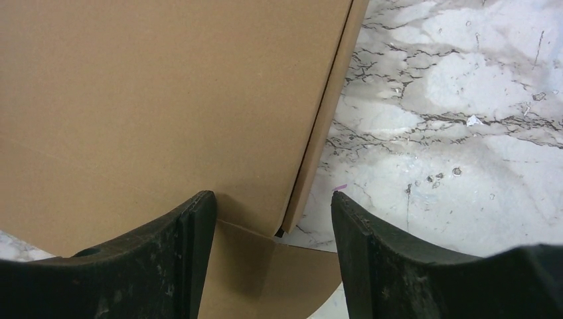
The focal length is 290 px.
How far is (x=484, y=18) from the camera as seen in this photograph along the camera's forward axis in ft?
0.661

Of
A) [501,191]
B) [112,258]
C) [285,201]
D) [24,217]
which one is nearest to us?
[112,258]

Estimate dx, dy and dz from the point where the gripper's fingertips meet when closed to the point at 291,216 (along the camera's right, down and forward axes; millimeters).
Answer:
(10, 12, 11)

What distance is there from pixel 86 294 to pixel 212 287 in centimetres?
11.0

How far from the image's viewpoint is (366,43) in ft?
0.715

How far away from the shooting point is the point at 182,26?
166mm

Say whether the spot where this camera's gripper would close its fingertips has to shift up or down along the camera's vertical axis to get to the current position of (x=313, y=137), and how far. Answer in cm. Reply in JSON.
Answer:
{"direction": "up", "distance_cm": 3.2}

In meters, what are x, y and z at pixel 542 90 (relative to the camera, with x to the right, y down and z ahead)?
(0.177, -0.049, 0.195)

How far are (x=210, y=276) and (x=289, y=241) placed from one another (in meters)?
0.089

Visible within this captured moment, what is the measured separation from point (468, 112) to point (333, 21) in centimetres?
12.4

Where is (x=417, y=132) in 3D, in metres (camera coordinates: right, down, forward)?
(0.099, -0.021, 0.211)

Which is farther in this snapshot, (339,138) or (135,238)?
(339,138)

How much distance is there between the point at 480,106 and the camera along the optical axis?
0.202 metres

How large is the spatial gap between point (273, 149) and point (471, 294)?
0.385 ft

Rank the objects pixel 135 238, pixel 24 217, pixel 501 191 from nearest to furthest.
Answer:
pixel 135 238, pixel 24 217, pixel 501 191

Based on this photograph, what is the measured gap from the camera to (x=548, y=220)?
0.637 ft

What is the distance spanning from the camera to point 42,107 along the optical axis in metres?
0.180

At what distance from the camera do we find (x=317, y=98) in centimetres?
15.2

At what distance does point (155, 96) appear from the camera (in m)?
0.165

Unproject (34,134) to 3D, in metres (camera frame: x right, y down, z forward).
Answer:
(-0.157, -0.017, 0.179)

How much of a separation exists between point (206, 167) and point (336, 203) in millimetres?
71

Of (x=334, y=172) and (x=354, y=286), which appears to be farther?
(x=334, y=172)

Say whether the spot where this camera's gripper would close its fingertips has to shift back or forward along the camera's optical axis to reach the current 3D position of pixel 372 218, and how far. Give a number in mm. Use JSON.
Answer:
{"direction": "back", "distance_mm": 47}

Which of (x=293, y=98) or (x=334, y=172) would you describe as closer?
(x=293, y=98)

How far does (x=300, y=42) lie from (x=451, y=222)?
0.164 m

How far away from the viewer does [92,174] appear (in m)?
0.169

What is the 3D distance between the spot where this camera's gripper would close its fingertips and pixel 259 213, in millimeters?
12
